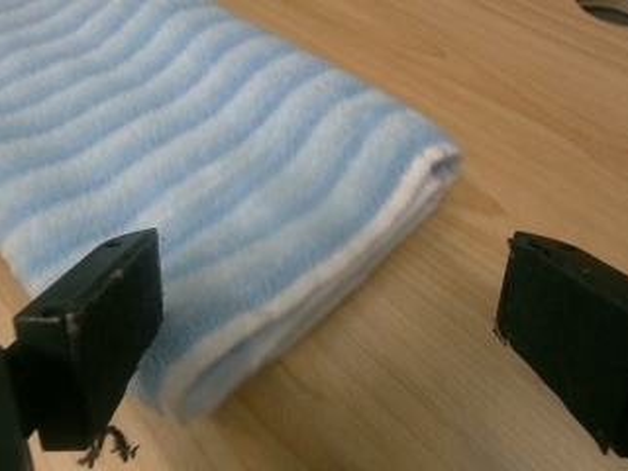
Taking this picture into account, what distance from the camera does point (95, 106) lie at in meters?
0.164

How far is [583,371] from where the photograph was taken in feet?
0.248

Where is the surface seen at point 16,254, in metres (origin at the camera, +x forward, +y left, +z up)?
(0.128, 0.093, -0.006)

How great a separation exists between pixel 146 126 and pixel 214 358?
0.094 metres

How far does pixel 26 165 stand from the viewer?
146 millimetres

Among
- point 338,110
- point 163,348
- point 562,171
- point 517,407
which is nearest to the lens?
point 163,348

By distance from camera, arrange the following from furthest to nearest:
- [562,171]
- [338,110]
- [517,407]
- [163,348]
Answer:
[562,171] → [338,110] → [517,407] → [163,348]

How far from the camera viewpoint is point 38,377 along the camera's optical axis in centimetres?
6.2

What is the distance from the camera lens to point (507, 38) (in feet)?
0.714

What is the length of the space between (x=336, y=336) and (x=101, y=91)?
13.5 centimetres

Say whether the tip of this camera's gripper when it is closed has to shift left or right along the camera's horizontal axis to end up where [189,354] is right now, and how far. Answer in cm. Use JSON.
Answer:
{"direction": "left", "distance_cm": 3.2}

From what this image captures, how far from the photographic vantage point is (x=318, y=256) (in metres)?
0.128

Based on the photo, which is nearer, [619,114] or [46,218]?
[46,218]

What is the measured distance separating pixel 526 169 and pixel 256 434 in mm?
141

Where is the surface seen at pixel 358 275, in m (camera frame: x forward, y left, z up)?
(0.139, -0.014, -0.013)

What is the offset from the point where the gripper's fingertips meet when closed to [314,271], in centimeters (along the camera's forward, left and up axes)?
(1.3, 0.2, -0.4)

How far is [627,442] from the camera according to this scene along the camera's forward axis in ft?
0.226

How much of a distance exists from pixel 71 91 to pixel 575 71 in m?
0.225

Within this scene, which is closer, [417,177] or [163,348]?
[163,348]

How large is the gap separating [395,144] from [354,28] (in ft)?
0.370

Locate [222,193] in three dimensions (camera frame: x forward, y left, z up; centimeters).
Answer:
(14.3, 3.1, 1.4)

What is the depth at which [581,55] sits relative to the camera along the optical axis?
211mm

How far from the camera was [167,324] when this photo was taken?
0.331 feet

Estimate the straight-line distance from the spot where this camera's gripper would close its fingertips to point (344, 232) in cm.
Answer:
2.3

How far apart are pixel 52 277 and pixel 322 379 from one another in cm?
8.1

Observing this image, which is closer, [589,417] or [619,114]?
[589,417]

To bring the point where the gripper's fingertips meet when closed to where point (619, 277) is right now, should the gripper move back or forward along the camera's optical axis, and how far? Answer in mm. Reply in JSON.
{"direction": "back", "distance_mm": 37}
